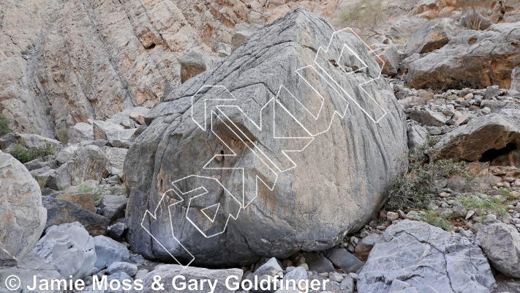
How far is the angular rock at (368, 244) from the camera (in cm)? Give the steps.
Edge pixels: (374, 232), (360, 256)
Actual span ≈ 26.0 cm
Apparent span = √((374 − 360)² + (256 − 232)²) = 28 px
Focal length ≈ 350 px
Depth = focal length × actual span ÷ apparent span = 350 × 26.0 ÷ 28 = 325.0 cm
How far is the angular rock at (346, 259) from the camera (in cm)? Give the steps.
Edge pixels: (328, 249), (358, 270)
Actual span ≈ 34.1 cm
Apparent span = √((358 − 328)² + (270 − 249)²) = 37 px
Depth = focal length × actual span ÷ apparent span = 350 × 34.1 ÷ 37 = 322.6 cm
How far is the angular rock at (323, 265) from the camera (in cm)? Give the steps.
Edge pixels: (308, 266), (333, 265)
Actual span ≈ 23.2 cm
Apparent span = √((333 − 308)² + (266 − 265)²) = 25 px
Depth = focal length × actual span ÷ apparent span = 350 × 23.2 ÷ 25 = 324.8 cm
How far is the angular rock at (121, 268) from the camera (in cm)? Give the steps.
Edge pixels: (106, 268), (137, 271)
Actual span ≈ 28.7 cm
Apparent span = √((137 − 106)² + (271 − 268)²) = 31 px
Depth = focal length × actual span ÷ apparent span = 350 × 28.7 ÷ 31 = 324.0 cm
